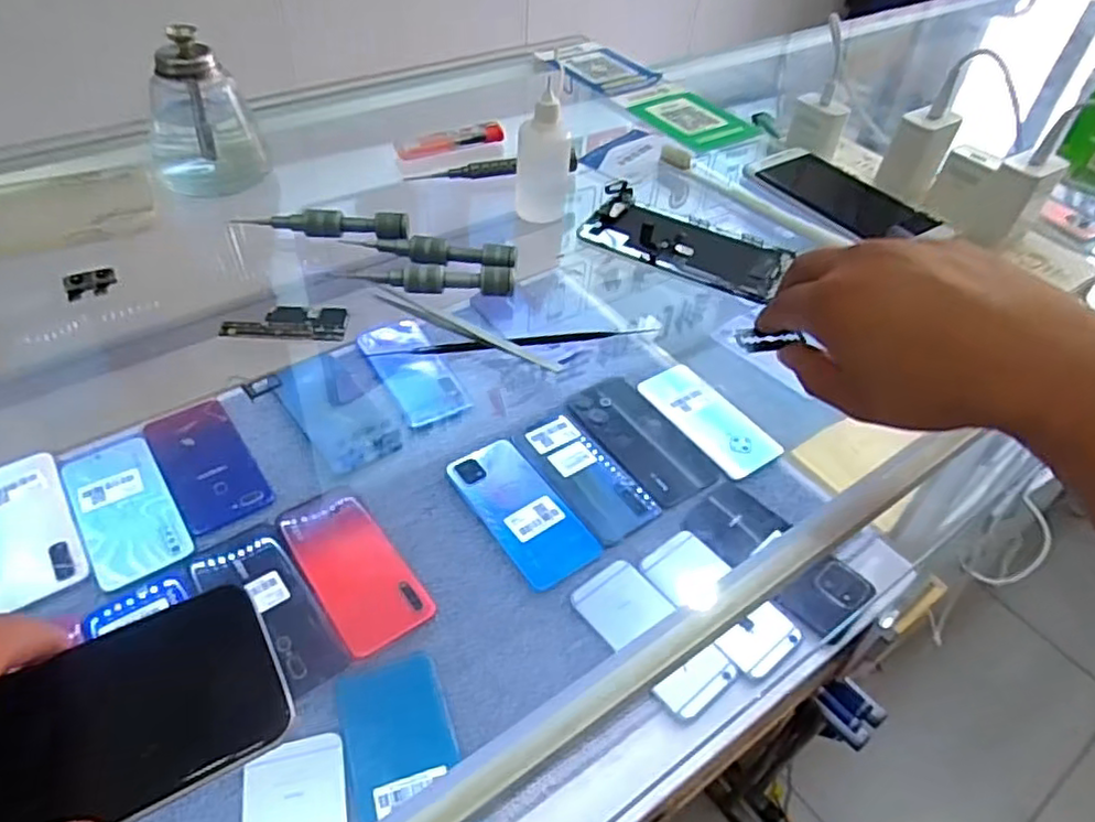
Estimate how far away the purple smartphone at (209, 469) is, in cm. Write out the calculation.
Edges: (181, 410), (235, 522)
Physical span parallel to the image plane ≈ 11.7 cm
Span in the image = √((235 − 181)² + (522 − 410)²) = 124 px
Focal length ≈ 710 px
Depth = focal length × physical span ÷ span in the image = 710 × 11.7 ÷ 124 = 67.0 cm
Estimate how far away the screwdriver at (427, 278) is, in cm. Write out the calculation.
Edges: (339, 276), (514, 282)
Physical span parallel to the image plane ≈ 10.4 cm
Span in the image = √((514 − 339)² + (282 − 276)²) = 175 px
Depth = focal length × physical span ÷ span in the image = 710 × 10.4 ÷ 175 = 42.2 cm
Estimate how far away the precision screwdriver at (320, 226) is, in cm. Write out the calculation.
Edges: (232, 220), (409, 226)
Physical span parallel to the image plane ≈ 11.4 cm
Span in the image = √((409 − 232)² + (226 − 220)²) = 177 px
Depth = focal length × physical span ÷ span in the image = 710 × 11.4 ÷ 177 = 45.7 cm
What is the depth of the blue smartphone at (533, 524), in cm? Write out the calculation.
Edges: (476, 450), (572, 575)
Physical span parallel to the image plane ≈ 14.6 cm
Span in the image = √((572 − 476)² + (575 − 450)²) = 158 px
Depth = focal length × physical span ÷ span in the image = 710 × 14.6 ÷ 158 = 65.6 cm
